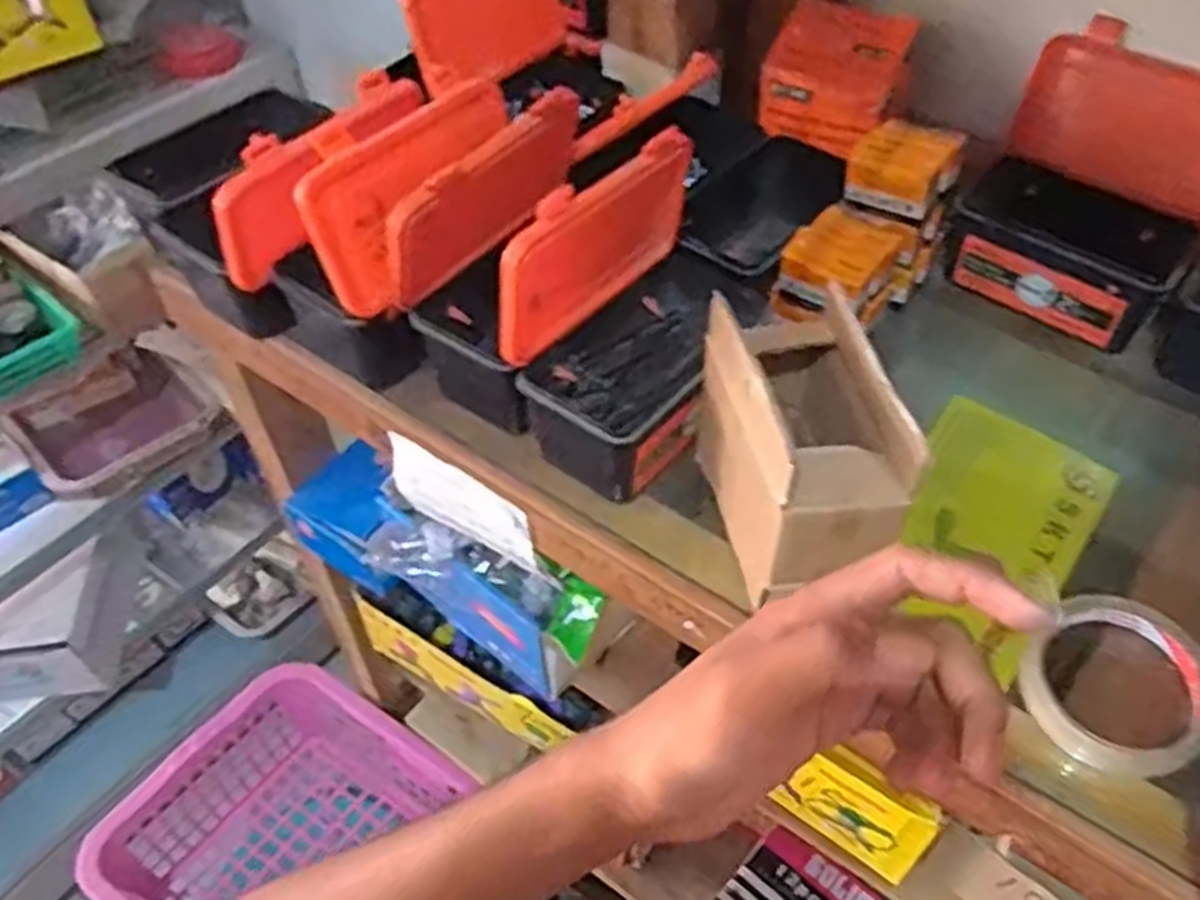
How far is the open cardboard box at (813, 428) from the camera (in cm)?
46.7
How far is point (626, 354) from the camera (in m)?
0.472
